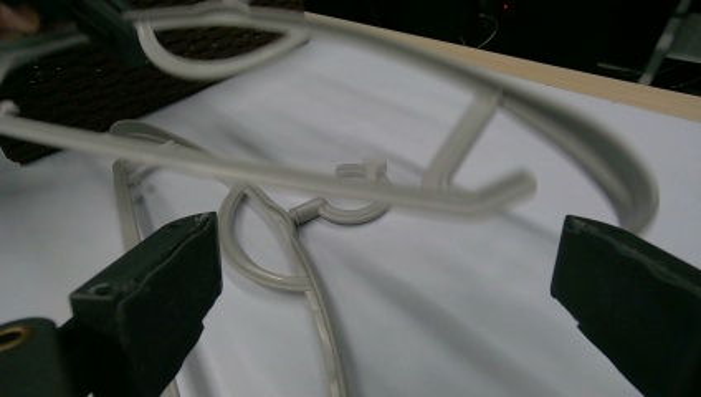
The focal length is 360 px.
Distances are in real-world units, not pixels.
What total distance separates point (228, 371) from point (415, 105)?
11.55 inches

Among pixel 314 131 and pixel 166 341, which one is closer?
pixel 166 341

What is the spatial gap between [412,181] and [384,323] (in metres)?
0.122

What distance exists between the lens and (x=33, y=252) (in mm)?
272

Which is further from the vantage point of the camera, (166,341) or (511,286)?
(511,286)

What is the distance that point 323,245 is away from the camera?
24.9cm

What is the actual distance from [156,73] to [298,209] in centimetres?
26.6

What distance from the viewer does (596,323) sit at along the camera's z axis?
0.076 m

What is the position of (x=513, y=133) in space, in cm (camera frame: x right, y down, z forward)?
(14.6, -5.8, 32.0)

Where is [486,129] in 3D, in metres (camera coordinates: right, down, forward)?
(0.125, -0.062, 0.327)

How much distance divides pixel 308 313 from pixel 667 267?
0.585 ft

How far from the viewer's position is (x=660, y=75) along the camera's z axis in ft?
4.493

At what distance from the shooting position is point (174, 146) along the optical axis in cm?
34.4

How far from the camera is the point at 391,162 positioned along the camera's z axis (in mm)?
307

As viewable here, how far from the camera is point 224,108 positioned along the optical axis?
40.5cm

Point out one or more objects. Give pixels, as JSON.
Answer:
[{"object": "raised hanger", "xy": [397, 191]}]

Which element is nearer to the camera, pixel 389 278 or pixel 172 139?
pixel 389 278

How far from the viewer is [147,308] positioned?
0.202 ft
